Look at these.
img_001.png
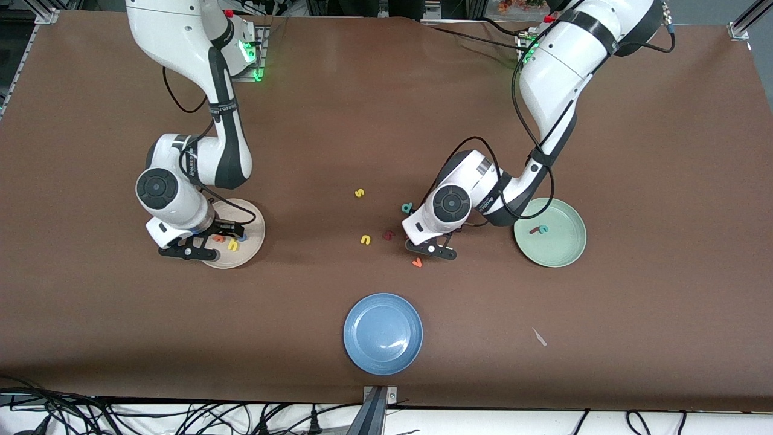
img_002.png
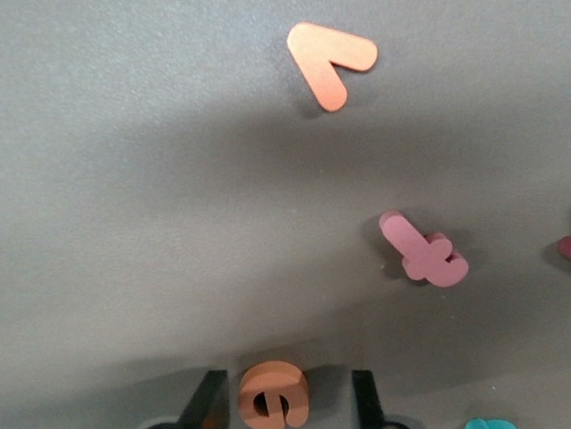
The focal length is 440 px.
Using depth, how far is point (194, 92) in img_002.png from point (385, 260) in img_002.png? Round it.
Roughly 8 cm.
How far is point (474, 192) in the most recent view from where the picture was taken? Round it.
Roughly 14 cm.
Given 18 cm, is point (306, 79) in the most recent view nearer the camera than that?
Yep.
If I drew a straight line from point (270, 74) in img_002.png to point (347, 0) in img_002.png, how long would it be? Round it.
Roughly 3 cm.
